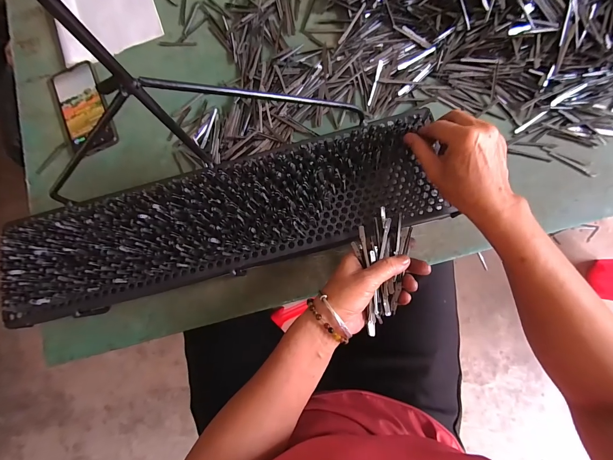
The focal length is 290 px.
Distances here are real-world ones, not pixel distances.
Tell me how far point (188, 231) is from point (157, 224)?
4.3 centimetres

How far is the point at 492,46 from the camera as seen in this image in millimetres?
429

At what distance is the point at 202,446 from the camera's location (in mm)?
288

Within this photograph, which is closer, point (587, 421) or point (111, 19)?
point (587, 421)

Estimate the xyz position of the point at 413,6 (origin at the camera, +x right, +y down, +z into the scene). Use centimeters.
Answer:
(16.9, -35.2, 45.7)

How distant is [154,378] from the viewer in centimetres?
102.5

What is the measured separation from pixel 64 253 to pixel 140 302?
0.117 meters

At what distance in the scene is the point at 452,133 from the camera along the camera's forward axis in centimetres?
29.0

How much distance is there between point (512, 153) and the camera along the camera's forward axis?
42.5 centimetres

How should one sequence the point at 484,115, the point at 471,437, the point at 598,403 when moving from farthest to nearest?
the point at 471,437 > the point at 484,115 > the point at 598,403

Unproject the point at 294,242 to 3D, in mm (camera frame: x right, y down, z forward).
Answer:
(-16, 16, 364)

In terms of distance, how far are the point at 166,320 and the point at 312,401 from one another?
237 millimetres

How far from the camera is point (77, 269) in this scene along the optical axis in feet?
1.185

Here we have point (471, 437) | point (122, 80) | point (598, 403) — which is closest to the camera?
point (122, 80)

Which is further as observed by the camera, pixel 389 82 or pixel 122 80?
pixel 389 82

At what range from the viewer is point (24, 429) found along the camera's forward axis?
1.047 m

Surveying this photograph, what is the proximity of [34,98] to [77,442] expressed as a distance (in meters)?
1.196

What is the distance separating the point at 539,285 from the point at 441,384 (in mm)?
226

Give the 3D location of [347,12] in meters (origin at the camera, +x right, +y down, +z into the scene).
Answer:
(0.068, -0.359, 0.479)

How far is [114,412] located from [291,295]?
106.1 centimetres

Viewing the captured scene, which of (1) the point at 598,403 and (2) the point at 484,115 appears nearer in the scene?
(1) the point at 598,403

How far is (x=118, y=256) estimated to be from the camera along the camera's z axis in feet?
1.182

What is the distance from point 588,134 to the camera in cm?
41.7
